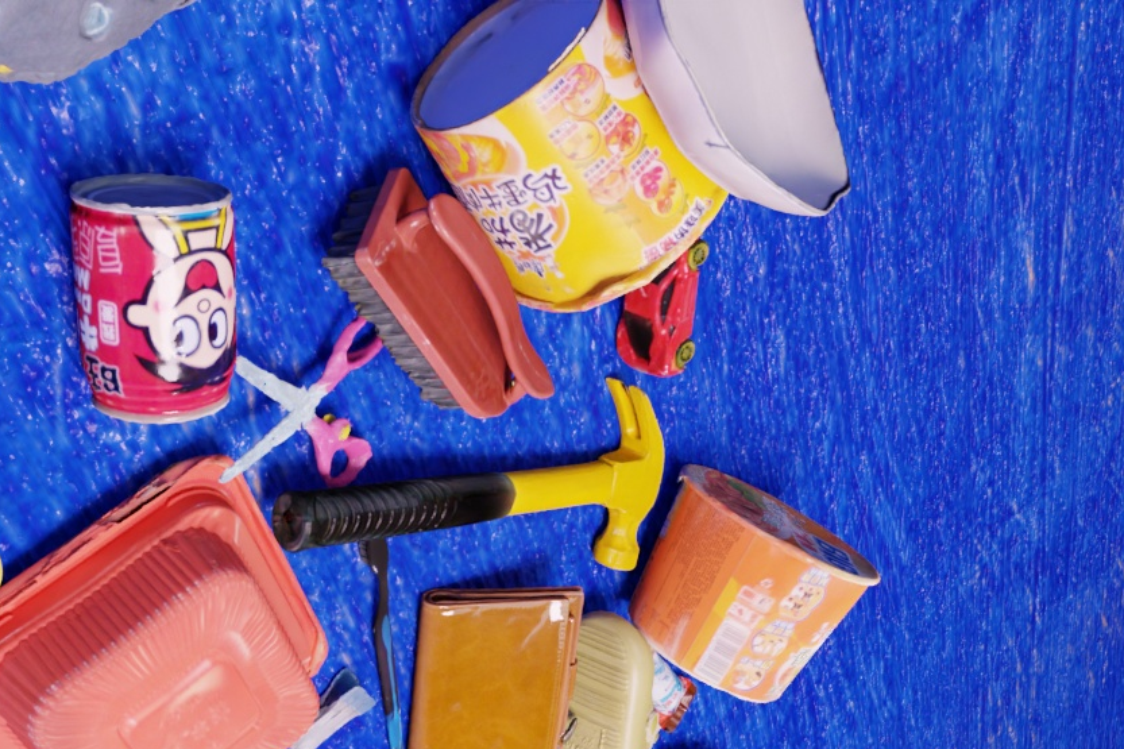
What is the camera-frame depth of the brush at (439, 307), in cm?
62.8
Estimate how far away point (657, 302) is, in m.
0.732
